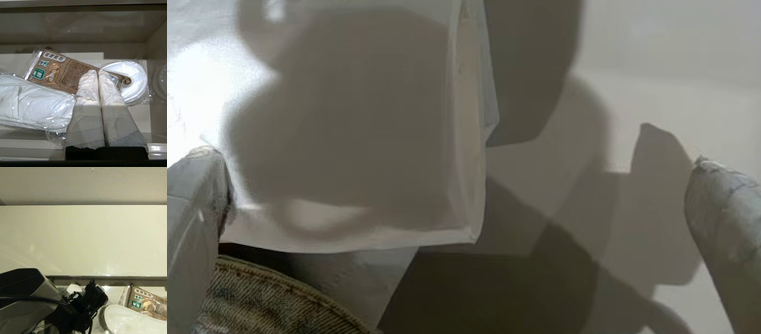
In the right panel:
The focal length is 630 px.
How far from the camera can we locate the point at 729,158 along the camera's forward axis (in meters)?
0.166

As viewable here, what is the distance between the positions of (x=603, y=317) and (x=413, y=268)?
59mm

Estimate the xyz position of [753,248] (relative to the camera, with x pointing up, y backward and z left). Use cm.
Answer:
(-1.5, -11.8, -5.2)

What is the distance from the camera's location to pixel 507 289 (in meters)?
0.191

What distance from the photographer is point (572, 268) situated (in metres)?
0.186

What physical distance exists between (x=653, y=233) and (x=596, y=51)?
55 mm

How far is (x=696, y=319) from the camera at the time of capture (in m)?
0.188

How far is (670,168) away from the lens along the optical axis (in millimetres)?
169

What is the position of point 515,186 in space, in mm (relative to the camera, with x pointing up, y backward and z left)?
(-5, -176, -14)

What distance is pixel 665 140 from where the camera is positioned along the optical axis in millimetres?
166

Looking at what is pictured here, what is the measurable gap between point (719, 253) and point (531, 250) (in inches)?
2.50

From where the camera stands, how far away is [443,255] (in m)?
0.186

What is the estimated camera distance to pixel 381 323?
0.200 m

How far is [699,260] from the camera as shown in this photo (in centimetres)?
18.1

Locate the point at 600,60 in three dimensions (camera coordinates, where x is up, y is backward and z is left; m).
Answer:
(0.026, -0.158, -0.032)
